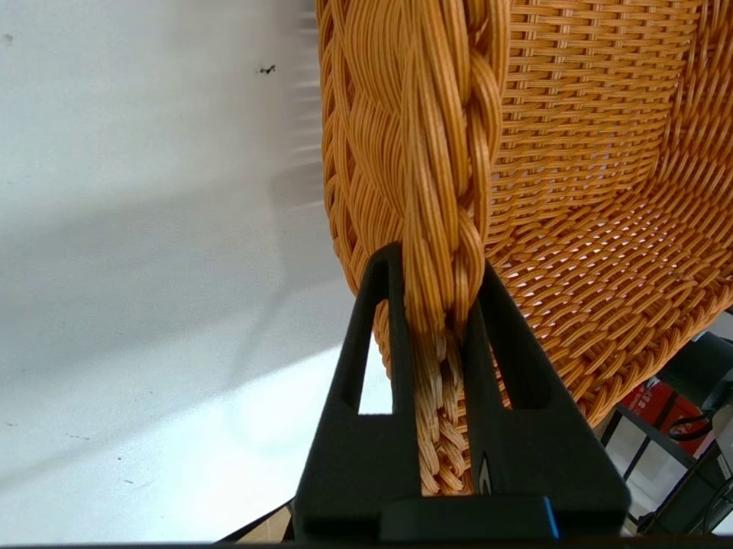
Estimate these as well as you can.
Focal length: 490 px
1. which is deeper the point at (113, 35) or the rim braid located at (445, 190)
The point at (113, 35).
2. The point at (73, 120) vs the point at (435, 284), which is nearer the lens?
The point at (435, 284).
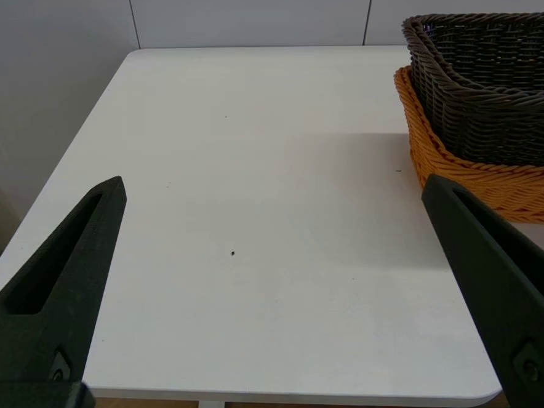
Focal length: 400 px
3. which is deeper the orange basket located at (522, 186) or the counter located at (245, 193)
The counter.
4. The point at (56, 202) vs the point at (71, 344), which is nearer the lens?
The point at (71, 344).
